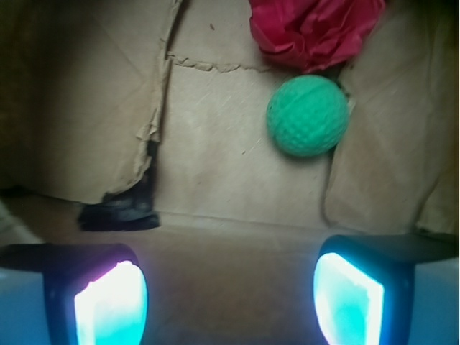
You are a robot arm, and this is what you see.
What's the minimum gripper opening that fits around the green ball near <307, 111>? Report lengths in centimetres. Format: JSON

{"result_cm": 3.7}

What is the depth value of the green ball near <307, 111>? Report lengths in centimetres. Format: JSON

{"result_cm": 10.0}

